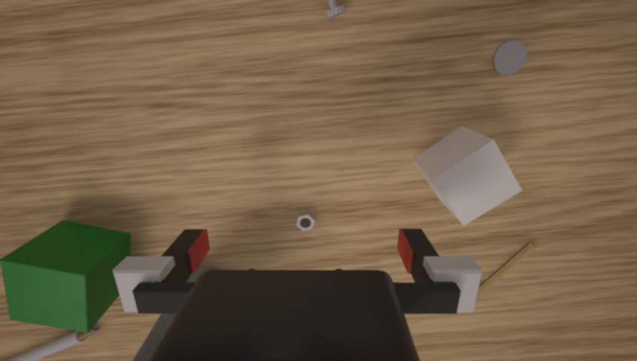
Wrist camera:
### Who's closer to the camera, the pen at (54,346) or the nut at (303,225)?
The nut is nearer.

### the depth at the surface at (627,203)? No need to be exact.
23cm from the camera.

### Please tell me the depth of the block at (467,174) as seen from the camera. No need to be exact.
Looks like 18cm.

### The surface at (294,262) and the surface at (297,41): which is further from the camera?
The surface at (294,262) sits farther back.

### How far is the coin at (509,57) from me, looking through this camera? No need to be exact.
Approximately 19cm.

